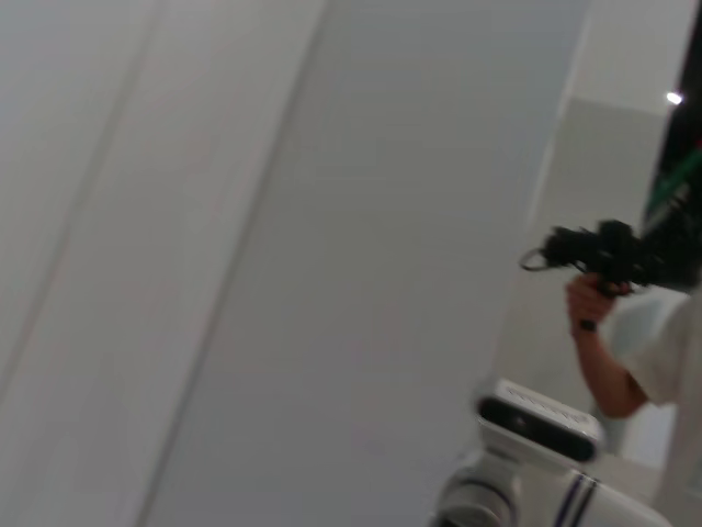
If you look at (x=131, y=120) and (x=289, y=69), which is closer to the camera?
(x=131, y=120)

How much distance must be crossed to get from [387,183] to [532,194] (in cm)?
20.4

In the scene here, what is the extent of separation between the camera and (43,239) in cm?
57.2

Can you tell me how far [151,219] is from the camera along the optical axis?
737 mm

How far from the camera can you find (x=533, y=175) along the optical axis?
3.096 feet

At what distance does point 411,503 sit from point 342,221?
40.1 centimetres

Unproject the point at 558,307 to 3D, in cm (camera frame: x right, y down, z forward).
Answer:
(62.5, 12.2, 195.3)

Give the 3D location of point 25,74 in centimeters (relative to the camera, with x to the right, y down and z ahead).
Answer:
(-23.5, -14.2, 49.9)

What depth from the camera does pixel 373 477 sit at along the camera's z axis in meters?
0.91

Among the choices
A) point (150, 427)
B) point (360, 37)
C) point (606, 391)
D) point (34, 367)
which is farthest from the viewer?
point (606, 391)

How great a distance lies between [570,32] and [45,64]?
74.8cm

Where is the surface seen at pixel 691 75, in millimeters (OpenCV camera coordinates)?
(2101, -1155, 4076)

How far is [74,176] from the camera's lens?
1.929 feet

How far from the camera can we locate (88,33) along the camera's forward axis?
553 mm

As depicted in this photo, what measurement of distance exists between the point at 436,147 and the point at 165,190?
1.355ft

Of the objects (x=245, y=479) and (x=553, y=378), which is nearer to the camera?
(x=245, y=479)

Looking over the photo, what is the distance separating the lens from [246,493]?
92.6 cm

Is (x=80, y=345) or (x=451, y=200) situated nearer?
(x=80, y=345)

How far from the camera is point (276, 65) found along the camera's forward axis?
95.4 centimetres

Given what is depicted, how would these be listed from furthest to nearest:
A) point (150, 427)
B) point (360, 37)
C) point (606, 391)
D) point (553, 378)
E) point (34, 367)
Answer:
1. point (553, 378)
2. point (606, 391)
3. point (360, 37)
4. point (150, 427)
5. point (34, 367)

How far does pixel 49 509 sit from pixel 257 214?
0.48m

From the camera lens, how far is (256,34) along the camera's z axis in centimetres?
86.2

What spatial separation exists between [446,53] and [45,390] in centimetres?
71.7
